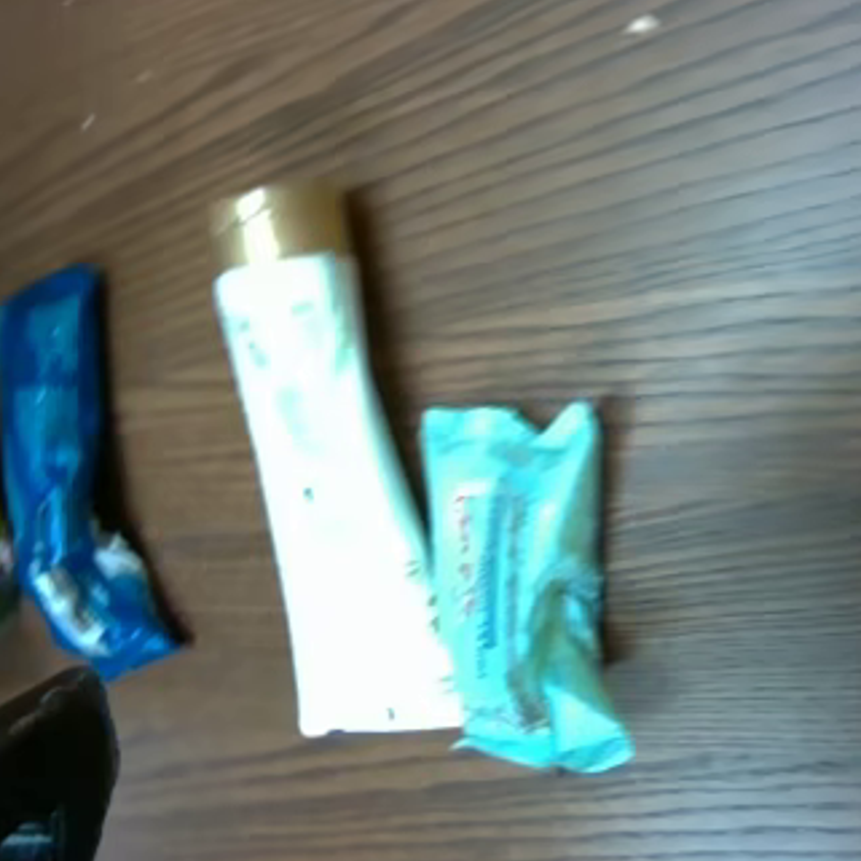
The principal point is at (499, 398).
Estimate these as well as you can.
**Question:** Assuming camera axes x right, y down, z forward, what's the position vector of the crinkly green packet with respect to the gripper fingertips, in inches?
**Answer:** (0.2, -0.3, 7.8)

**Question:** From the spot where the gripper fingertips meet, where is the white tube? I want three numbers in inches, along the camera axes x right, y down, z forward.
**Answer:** (-1.9, 2.8, 9.5)

